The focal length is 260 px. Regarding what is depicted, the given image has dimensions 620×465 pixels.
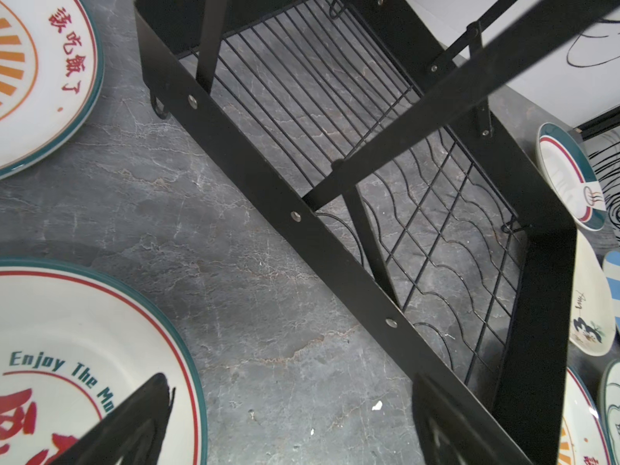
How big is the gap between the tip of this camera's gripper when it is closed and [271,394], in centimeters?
11.6

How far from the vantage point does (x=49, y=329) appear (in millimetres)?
143

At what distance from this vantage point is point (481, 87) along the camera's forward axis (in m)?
0.081

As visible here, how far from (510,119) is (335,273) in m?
0.523

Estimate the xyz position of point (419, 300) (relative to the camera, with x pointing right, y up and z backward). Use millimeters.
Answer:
(105, -61, -259)

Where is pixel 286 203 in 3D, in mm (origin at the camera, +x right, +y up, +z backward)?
(-17, 18, -173)

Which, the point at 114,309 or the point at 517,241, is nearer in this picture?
the point at 114,309

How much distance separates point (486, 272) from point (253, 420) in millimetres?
286

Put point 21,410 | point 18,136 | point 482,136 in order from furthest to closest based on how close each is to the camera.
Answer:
point 482,136
point 18,136
point 21,410

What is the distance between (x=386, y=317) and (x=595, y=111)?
825 millimetres

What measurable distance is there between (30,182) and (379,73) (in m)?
0.365

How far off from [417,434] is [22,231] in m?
0.232

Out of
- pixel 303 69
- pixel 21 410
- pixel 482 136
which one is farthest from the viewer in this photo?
pixel 482 136

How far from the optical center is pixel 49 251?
15.2 cm

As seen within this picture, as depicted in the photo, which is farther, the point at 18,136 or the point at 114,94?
the point at 114,94

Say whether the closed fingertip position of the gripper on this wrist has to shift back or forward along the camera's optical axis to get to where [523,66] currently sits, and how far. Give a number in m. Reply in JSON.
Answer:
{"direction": "back", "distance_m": 0.020}

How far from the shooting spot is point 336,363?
22.0 cm

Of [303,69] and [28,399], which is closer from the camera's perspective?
[28,399]

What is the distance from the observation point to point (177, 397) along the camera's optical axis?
0.151m

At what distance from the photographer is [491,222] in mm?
342

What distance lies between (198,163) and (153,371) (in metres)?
0.146

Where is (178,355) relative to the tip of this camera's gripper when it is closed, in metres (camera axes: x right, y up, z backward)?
(-0.073, -0.018, -0.059)

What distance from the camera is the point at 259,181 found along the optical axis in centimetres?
17.5

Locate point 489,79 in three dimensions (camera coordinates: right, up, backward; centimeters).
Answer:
(5.1, 4.1, -7.9)

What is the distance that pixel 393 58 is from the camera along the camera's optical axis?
1.117ft

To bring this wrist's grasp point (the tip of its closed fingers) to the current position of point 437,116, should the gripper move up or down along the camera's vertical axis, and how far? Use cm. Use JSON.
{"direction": "up", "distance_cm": 8.9}

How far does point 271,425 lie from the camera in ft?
0.605
